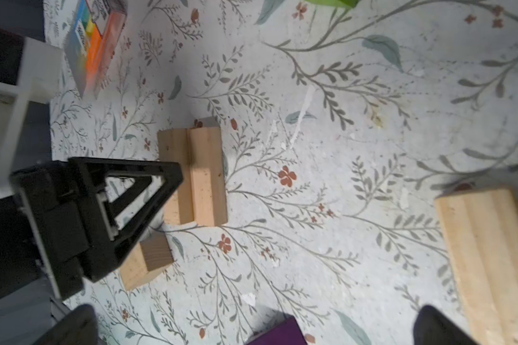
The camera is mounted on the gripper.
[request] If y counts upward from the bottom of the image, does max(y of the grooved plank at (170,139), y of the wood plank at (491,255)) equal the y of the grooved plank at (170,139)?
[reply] Yes.
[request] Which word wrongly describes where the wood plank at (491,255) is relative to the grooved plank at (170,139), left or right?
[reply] Left.
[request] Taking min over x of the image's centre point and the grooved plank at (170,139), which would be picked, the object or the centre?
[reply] The object.
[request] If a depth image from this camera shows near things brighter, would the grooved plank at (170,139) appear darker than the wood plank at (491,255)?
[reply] Yes.
